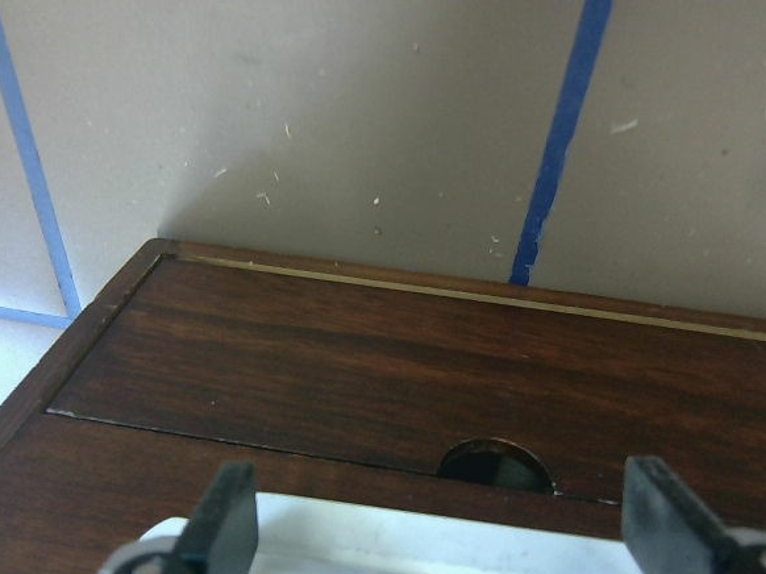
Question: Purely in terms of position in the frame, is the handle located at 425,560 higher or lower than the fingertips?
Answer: Lower.

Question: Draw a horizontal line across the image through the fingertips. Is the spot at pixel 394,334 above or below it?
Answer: Above.

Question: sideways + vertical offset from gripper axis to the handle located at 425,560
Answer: Left by 0.3cm; down by 3.6cm.

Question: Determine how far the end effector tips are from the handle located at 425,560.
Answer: 3.8cm.

